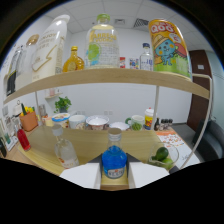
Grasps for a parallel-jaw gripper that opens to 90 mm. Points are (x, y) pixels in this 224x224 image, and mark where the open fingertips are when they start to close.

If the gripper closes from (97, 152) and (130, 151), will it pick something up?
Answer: Yes

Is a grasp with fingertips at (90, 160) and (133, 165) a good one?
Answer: No

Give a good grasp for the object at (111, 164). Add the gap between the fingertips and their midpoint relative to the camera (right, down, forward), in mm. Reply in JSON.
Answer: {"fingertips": [[100, 148], [127, 148]], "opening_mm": 38, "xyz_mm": [3, 52, 118]}

